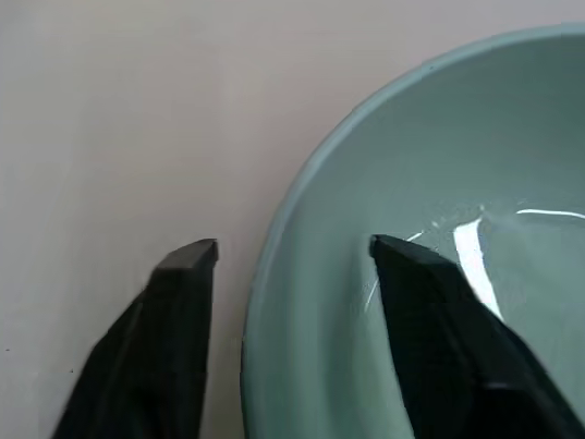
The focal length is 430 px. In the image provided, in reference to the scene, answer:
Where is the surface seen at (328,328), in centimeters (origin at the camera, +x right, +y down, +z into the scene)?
(0.8, 2.5, 10.0)

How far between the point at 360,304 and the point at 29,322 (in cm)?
9.6

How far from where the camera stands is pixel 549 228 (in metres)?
0.119

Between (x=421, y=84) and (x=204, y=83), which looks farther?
(x=204, y=83)

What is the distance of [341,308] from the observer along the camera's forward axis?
0.103 m

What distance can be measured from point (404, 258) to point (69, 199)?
110 millimetres

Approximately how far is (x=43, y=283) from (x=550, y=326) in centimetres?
14.4

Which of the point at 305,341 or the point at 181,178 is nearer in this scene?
the point at 305,341

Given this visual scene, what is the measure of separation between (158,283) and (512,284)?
0.305 ft

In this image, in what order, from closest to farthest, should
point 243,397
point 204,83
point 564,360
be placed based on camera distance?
point 243,397 → point 564,360 → point 204,83

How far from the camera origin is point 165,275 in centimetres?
7.5

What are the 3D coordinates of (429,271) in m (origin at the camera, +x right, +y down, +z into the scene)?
(0.024, 0.009, 0.076)

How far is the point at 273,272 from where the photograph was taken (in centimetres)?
8.2

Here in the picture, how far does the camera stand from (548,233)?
0.119m

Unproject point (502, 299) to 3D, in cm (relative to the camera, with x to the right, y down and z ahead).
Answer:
(5.5, 2.1, 11.5)

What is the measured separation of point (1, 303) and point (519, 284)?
0.148 m

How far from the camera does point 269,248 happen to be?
82 mm

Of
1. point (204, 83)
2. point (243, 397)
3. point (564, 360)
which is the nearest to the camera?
point (243, 397)

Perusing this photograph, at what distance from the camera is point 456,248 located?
0.385ft

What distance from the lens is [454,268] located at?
0.258 ft

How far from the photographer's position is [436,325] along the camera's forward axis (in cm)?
6.8

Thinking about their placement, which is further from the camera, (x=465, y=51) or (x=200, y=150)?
(x=200, y=150)
